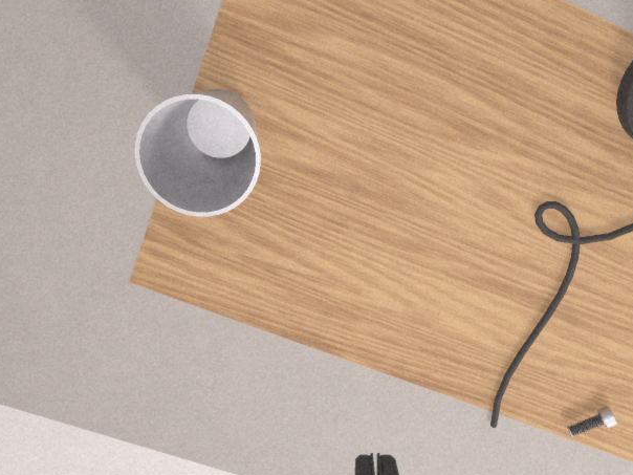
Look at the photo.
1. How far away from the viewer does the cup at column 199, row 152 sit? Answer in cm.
roughly 47.0 centimeters
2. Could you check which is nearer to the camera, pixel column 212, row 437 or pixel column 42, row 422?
pixel column 212, row 437
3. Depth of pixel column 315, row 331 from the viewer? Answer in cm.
roughly 54.5 centimeters
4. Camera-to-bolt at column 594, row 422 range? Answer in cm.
roughly 57.1 centimeters
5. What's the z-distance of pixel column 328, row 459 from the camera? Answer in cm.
roughly 60.6 centimeters
